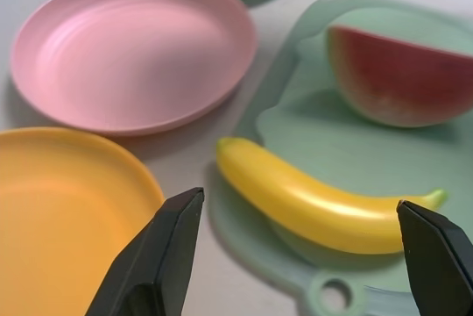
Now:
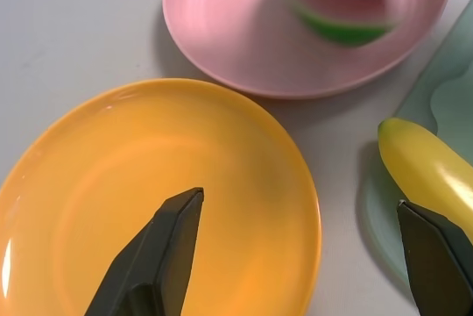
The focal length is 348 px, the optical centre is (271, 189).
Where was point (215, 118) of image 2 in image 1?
[73, 159]
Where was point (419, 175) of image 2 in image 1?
[246, 172]
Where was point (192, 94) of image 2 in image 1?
[46, 140]
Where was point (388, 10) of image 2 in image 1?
[216, 62]
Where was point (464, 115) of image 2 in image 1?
[283, 131]
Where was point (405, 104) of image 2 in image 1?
[238, 128]
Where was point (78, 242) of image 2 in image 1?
out of view
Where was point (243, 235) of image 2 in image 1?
[108, 256]
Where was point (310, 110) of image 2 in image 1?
[162, 143]
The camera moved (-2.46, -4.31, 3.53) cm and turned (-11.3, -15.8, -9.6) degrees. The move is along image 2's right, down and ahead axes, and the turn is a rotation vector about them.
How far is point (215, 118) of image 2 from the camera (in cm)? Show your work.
Match in image 1: (73, 159)
Lens distortion: small
Corrected for the turn = (73, 159) rotated by (11.3, 15.8, 9.6) degrees = (192, 71)
Disparity in y = 71 - 118 = -47 px
Pixels from centre = 71 - 189 = -118 px
Depth = (focal length · move down - pixels from centre · move ahead) / disparity = (348 · (-4.31) - (-118) · 3.53) / (-47) = (-1499.88 - (-416.54)) / (-47) = -1083.34 / (-47) = 23.0 cm
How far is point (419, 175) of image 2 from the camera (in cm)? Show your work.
Match in image 1: (246, 172)
Lens distortion: small
Corrected for the turn = (246, 172) rotated by (11.3, 15.8, 9.6) degrees = (353, 105)
Disparity in y = 105 - 175 = -70 px
Pixels from centre = 105 - 189 = -84 px
Depth = (focal length · move down - pixels from centre · move ahead) / disparity = (348 · (-4.31) - (-84) · 3.53) / (-70) = (-1499.88 - (-296.52)) / (-70) = -1203.36 / (-70) = 17.2 cm
